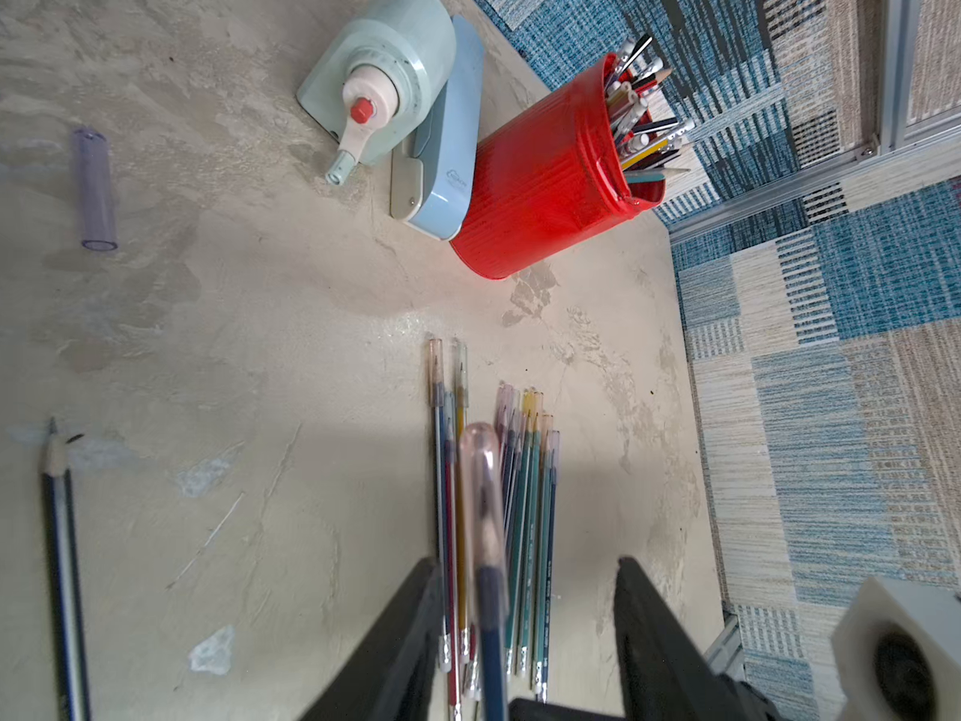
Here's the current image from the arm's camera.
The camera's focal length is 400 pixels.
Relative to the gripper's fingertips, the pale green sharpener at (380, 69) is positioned eight centimetres left, twelve centimetres up and nineteen centimetres forward.
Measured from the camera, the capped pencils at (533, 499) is thirty-four centimetres away.
